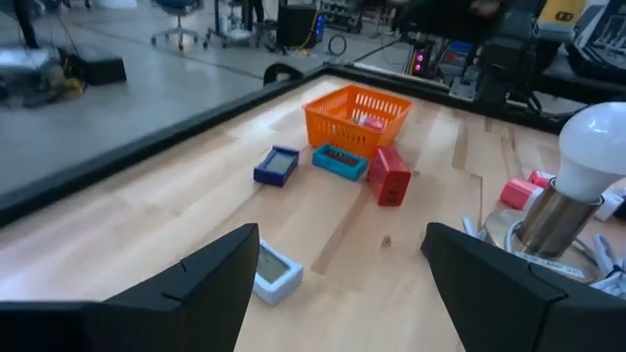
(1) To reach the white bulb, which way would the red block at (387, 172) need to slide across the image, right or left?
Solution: Right
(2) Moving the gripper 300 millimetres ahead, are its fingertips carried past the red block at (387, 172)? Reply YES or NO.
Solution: YES
